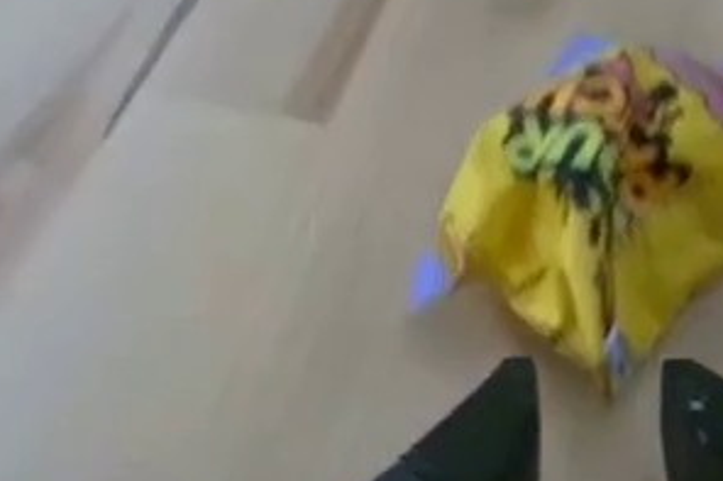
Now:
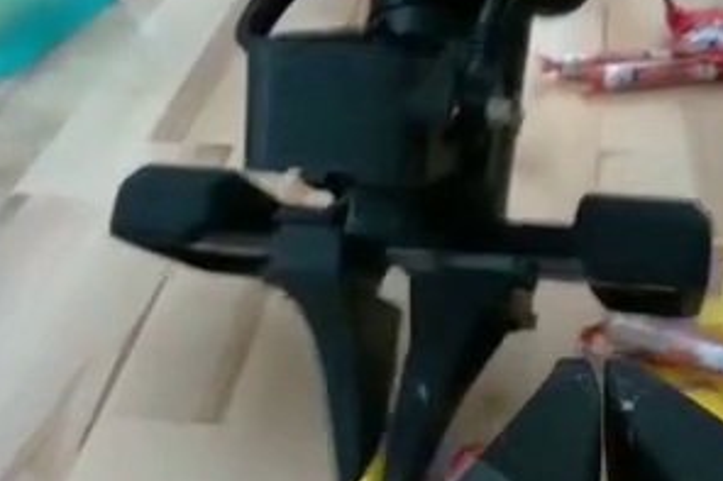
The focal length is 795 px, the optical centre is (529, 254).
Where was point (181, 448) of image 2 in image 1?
[259, 153]
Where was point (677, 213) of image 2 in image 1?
moved
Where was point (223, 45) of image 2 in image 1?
out of view
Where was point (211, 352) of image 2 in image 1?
[318, 15]
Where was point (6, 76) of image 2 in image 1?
out of view
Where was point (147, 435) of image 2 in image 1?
[208, 128]
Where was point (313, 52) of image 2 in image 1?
moved
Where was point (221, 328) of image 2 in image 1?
out of view
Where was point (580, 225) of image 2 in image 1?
moved
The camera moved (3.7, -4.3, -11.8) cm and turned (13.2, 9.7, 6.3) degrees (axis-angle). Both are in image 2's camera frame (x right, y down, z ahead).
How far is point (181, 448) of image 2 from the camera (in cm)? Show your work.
Match in image 1: (259, 153)
Lens distortion: small
With the camera's turn undone = (259, 153) rotated by (-13.2, -9.7, -6.3) degrees = (97, 377)
Shift in x = 97 - 181 = -84 px
Pixels from centre = 97 - 529 = -432 px
Depth = (focal length · move right - pixels from centre · move ahead) / shift = (795 · 3.7 - (-432) · (-11.8)) / (-84) = (2941.5 - 5097.6) / (-84) = -2156.1 / (-84) = 25.7 cm
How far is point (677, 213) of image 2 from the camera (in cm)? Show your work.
Match in image 1: it moved, so can't triangulate
Estimated depth ≈ 22.3 cm
